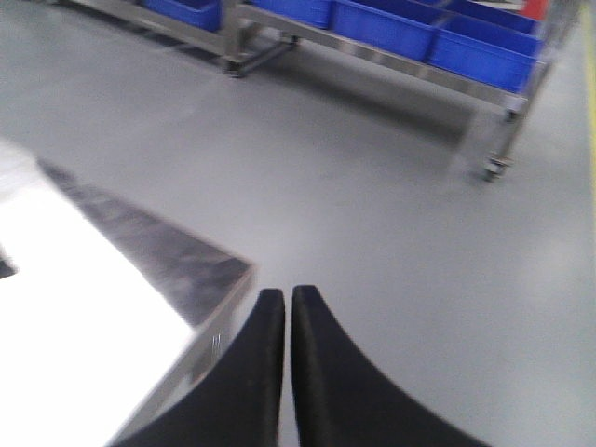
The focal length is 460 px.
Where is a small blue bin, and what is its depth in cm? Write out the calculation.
Pixel: (494, 55)
Edge pixels: (436, 36), (532, 67)
Span in the image = sqrt((532 - 436)^2 + (67 - 36)^2) = 101 px
Physical span: about 41.1 cm
Depth = focal length * physical span / span in the image = 460 * 41.1 / 101 = 187.2 cm
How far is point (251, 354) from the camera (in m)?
0.08
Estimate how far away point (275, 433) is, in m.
0.07
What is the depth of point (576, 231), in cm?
198.0
